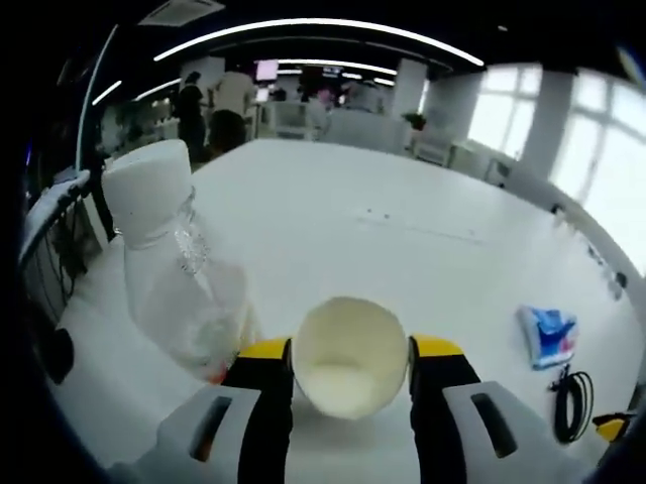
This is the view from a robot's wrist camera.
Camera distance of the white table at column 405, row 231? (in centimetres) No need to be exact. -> The depth is 36 cm.
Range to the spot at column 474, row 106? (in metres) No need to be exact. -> About 2.91 m from the camera.
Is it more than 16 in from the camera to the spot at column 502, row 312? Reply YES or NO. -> NO.
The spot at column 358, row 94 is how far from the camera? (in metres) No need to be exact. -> It's about 1.95 m away.
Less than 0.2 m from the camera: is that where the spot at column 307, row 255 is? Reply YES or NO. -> NO.
